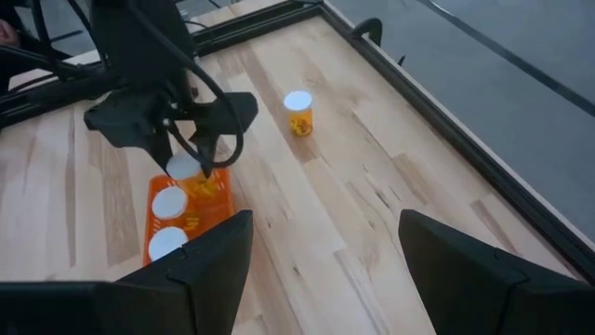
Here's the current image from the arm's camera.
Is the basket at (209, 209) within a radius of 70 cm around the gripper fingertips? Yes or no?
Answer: yes
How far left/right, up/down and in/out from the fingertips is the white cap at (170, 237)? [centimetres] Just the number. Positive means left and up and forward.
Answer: [16.3, -14.6, 21.0]
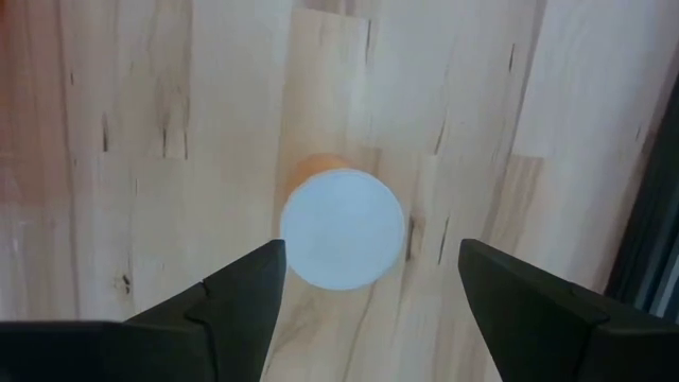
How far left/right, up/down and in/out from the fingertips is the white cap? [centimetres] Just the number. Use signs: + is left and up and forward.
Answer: [1.0, 0.2, 1.3]
